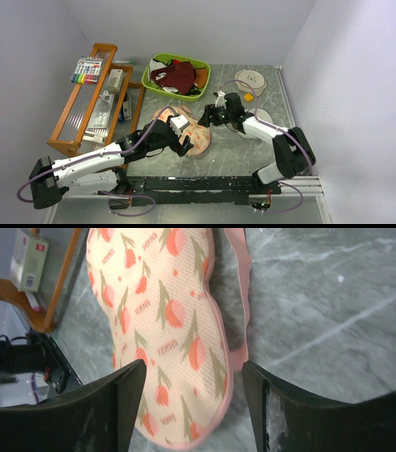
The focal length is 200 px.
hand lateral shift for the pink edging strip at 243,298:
Right 0.049 m.
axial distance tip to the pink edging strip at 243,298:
0.088 m.
